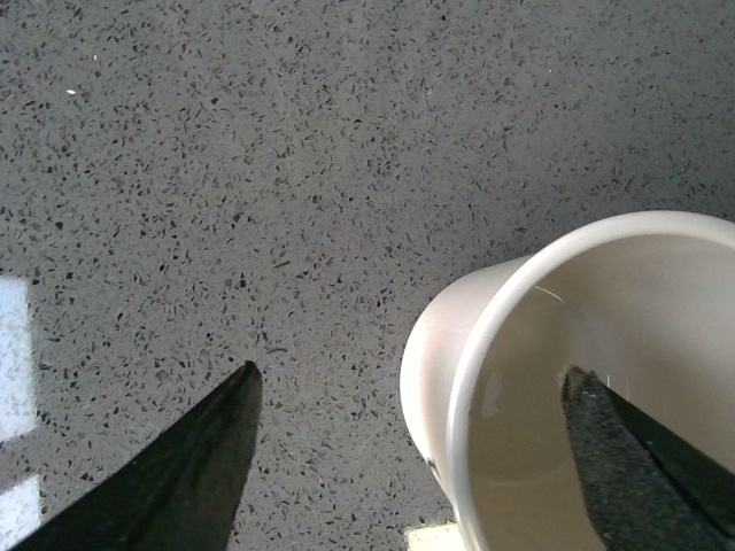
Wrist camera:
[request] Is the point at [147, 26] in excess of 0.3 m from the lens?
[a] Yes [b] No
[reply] [b]
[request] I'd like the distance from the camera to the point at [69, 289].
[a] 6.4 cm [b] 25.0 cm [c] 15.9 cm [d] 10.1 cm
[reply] [c]
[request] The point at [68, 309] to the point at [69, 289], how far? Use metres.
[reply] 0.007 m.
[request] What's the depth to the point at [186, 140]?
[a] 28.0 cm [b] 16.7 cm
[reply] [b]
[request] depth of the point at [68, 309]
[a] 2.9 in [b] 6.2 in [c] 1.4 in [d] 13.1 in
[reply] [b]
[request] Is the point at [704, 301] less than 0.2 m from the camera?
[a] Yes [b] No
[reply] [a]
